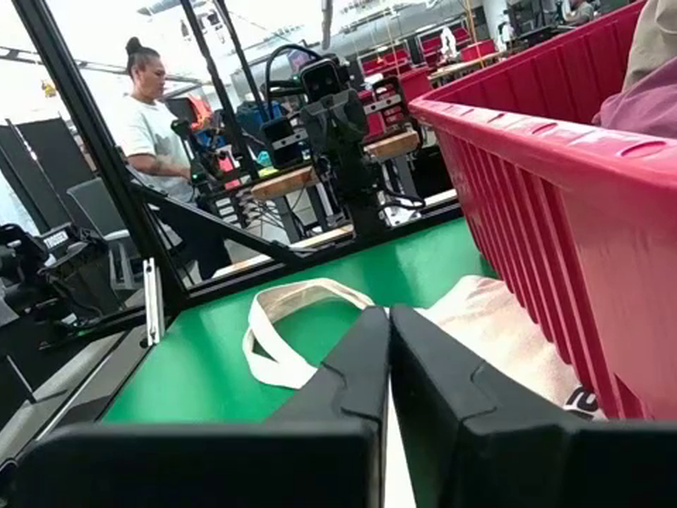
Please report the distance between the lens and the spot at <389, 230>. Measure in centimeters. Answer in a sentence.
The estimated depth of the spot at <389, 230> from the camera is 78.1 centimeters.
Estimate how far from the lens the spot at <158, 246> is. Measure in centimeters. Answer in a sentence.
From the lens, the spot at <158, 246> is about 77.8 centimeters away.
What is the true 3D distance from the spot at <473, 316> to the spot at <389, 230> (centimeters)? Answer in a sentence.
Going straight from the spot at <473, 316> to the spot at <389, 230> covers 33.6 centimeters.
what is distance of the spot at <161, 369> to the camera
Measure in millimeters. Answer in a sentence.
Relative to the camera, the spot at <161, 369> sits at a depth of 633 millimeters.
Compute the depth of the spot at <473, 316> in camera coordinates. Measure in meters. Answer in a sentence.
The spot at <473, 316> has a depth from the camera of 0.465 meters.
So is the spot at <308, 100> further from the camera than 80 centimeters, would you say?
Nope.
